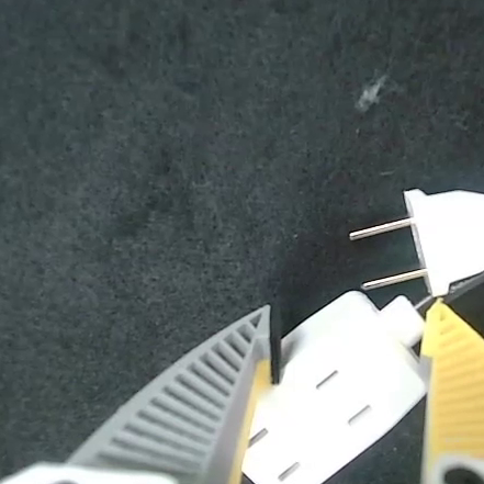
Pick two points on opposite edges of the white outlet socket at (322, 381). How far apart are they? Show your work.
Actual size ~ 3.2 cm
Edge pixels: (286, 336), (371, 443)
Apparent size = sqrt((371 - 286)**2 + (443 - 336)**2) = 137 px
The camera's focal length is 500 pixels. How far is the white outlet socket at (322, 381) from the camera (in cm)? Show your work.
Distance from the camera = focal length * actual size / apparent size = 500 * 3.2 / 137 = 11.7 cm
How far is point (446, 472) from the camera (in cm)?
7.5
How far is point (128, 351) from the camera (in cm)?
13.7
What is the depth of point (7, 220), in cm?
12.9
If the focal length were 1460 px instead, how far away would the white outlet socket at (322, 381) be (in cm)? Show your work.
Distance from the camera = focal length * actual size / apparent size = 1460 * 3.2 / 137 = 34.1 cm
